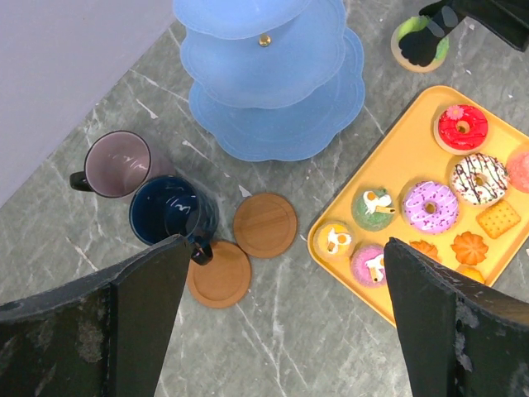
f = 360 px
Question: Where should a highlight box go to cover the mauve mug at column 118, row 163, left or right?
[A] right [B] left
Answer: [B]

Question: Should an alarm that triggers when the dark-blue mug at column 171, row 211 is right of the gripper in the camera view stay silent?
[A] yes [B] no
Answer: [A]

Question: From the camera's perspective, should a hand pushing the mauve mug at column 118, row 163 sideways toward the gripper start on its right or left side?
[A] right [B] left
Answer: [B]

